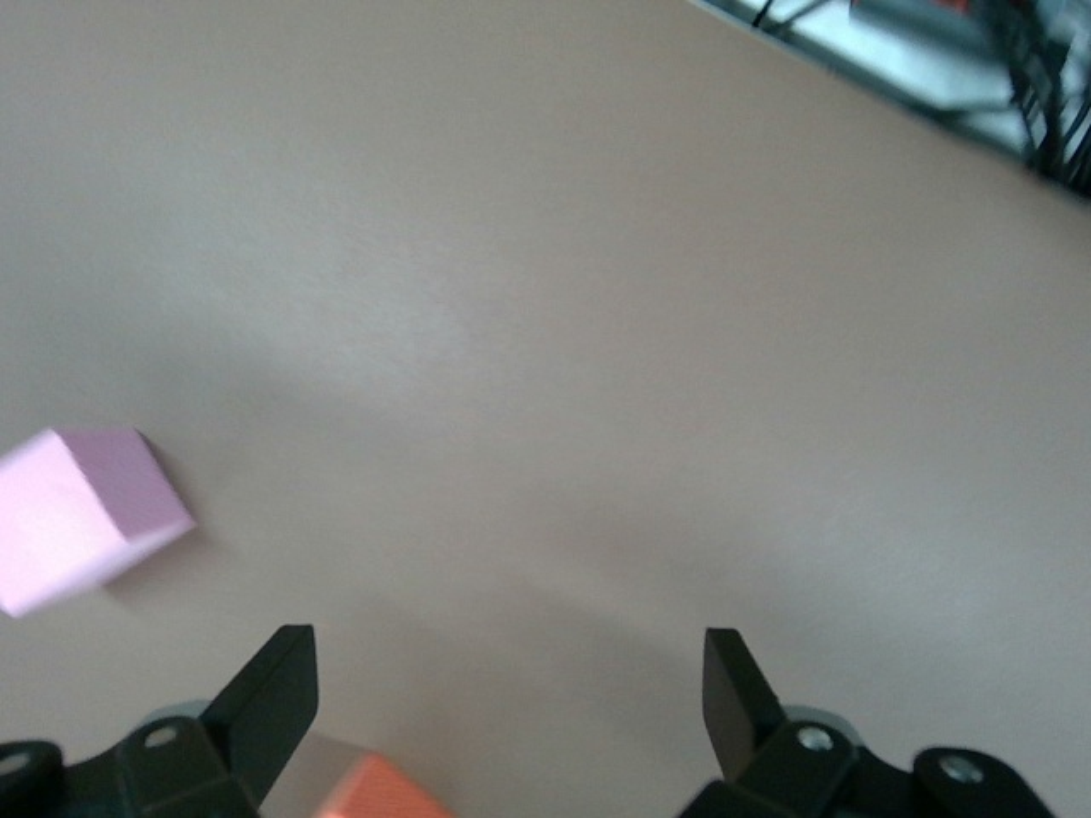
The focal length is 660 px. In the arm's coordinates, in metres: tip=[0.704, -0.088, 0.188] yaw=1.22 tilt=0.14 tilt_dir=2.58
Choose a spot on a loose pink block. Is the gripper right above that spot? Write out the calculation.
Loose pink block: at (84, 513)
Where the gripper would land: (522, 551)
Offset right in the image ≈ -0.197 m
Offset up in the image ≈ 0.029 m
Image right, in the arm's axes = (cos(yaw), sin(yaw)) = (cos(1.22), sin(1.22)) = (0.344, 0.939)
Image up, in the arm's axes = (-sin(yaw), cos(yaw)) = (-0.939, 0.344)
Move = offset right · image right + offset up · image up = -0.197 · (0.344, 0.939) + 0.029 · (-0.939, 0.344) = (-0.095, -0.175) m
Target = tip + move = (0.704, -0.088) + (-0.095, -0.175) = (0.609, -0.263) m
Length of the move = √((-0.095)² + (-0.175)²) = 0.199 m
Lined up (within 0.02 m)? 0.199 ≥ 0.02, so no
